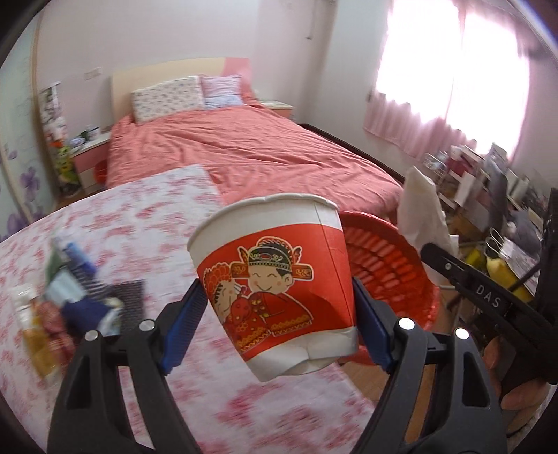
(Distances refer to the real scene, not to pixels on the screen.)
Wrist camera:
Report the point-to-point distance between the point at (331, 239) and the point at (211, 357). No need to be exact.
0.2 m
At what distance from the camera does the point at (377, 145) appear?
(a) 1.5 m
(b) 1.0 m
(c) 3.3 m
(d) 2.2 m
(d) 2.2 m
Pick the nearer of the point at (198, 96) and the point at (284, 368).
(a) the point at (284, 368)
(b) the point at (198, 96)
(a) the point at (284, 368)
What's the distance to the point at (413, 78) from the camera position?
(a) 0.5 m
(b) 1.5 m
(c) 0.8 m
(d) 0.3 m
(b) 1.5 m
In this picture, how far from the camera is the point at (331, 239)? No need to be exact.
0.1 m
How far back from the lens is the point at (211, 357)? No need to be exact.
0.2 m
